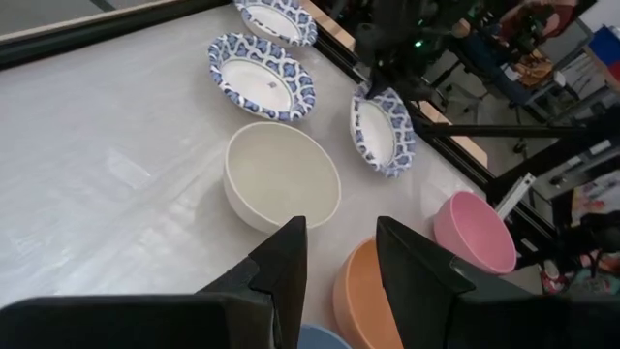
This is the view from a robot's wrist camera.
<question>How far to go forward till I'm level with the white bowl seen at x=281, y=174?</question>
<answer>For the fingertips to be even with the white bowl seen at x=281, y=174, the arm must advance 36.1 centimetres.</answer>
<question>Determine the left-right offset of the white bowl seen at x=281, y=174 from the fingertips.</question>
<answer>Laterally, the white bowl seen at x=281, y=174 lies away from the gripper tips by 5.9 centimetres to the left.</answer>
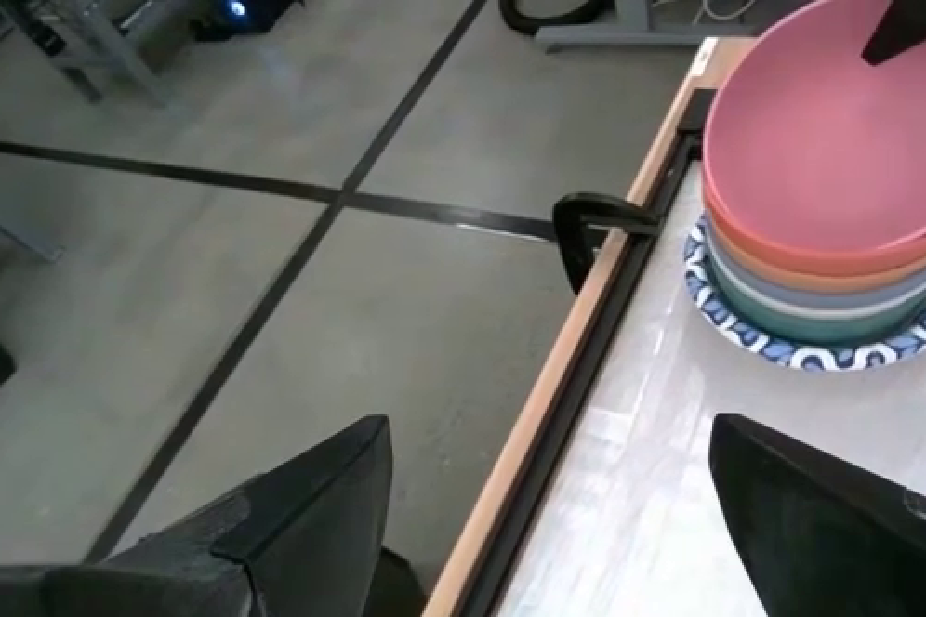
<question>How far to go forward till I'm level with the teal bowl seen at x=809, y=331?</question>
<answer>For the fingertips to be even with the teal bowl seen at x=809, y=331, the arm must advance 26.2 centimetres.</answer>
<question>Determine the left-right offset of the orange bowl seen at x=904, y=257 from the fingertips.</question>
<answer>Laterally, the orange bowl seen at x=904, y=257 lies away from the gripper tips by 20.3 centimetres to the right.</answer>
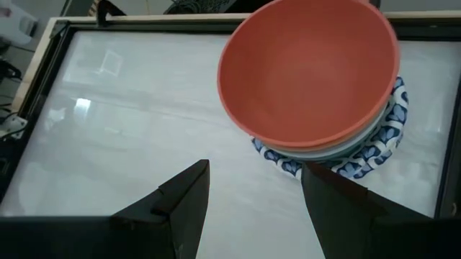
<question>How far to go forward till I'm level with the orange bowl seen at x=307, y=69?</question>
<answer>For the fingertips to be even with the orange bowl seen at x=307, y=69, the arm must advance 16.7 centimetres.</answer>
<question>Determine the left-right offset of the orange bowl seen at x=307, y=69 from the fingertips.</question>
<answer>Laterally, the orange bowl seen at x=307, y=69 lies away from the gripper tips by 6.8 centimetres to the right.</answer>
